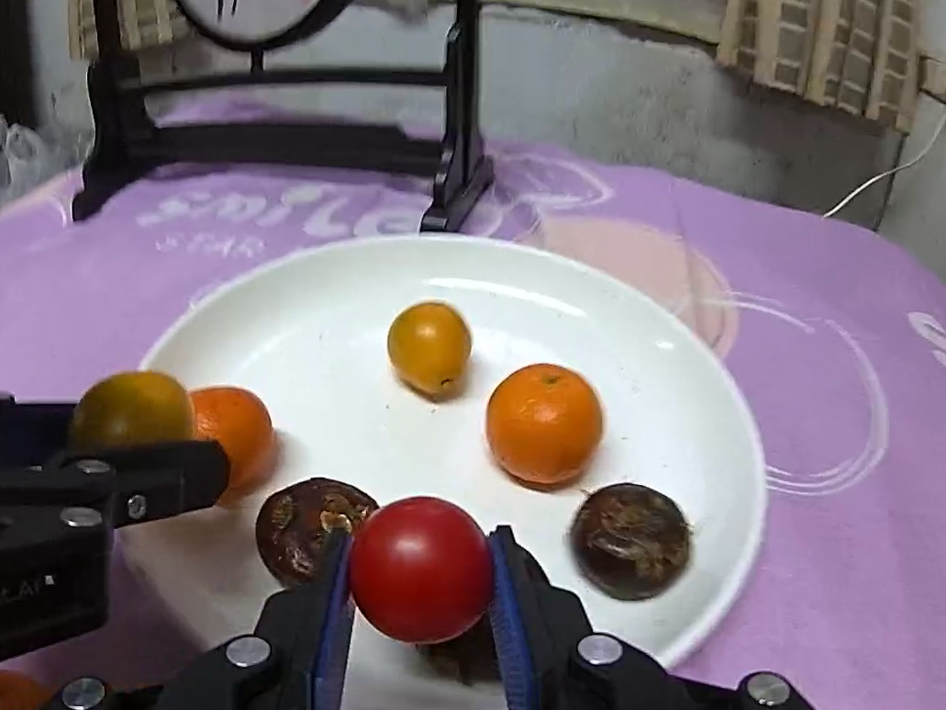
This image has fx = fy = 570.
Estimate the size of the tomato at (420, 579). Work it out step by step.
Real span ≈ 2.8 cm
Edge pixels: (420, 497), (420, 642)
Span in the image = 642 - 497 = 145 px
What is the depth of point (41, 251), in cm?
37.0
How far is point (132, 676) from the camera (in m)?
0.15
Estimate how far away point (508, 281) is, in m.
0.29
